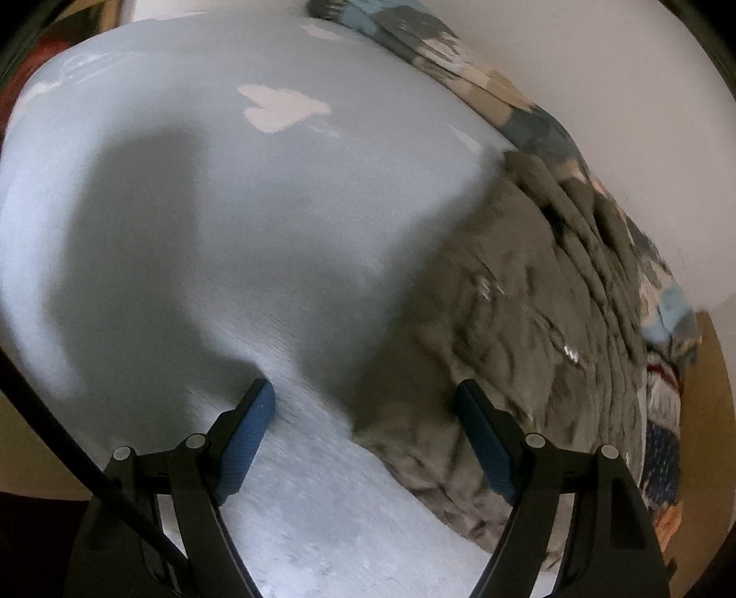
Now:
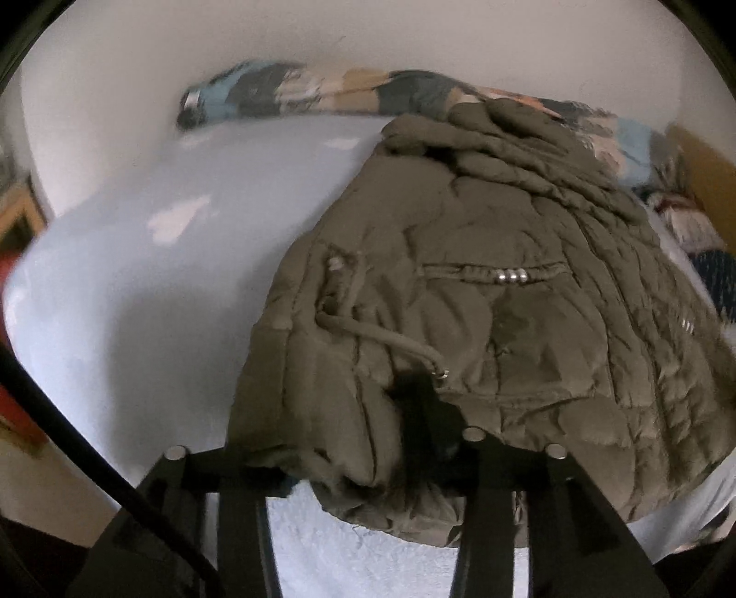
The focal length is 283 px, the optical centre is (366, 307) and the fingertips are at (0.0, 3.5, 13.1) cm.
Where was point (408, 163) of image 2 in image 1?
[532, 208]
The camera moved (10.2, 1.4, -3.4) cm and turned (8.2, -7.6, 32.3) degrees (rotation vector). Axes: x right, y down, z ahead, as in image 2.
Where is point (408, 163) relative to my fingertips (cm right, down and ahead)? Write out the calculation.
Same point in image 1: (532, 208)
Lens distortion: too large to triangulate
Depth ≈ 27.6 cm
Right of the camera ≈ 4.5 cm
Down from the camera ≈ -15.5 cm
Offset = (right, down, depth) - fingertips = (4.5, -15.5, 27.6) - (0.0, 3.5, 13.1) = (4.5, -19.0, 14.5) cm
Between the fingers? no
